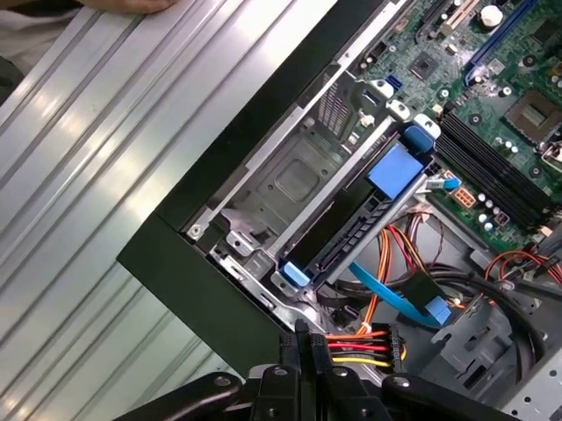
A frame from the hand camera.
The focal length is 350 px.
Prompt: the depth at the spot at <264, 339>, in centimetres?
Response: Maybe 18.8 cm.

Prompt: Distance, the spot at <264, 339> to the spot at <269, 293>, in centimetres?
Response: I'd say 2.5 cm.

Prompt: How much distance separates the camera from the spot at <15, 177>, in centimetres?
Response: I'd estimate 37.9 cm.

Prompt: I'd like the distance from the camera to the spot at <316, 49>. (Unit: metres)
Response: About 0.186 m.

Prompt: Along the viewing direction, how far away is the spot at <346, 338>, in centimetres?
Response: I'd say 17.1 cm.

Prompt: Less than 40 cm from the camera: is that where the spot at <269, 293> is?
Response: yes

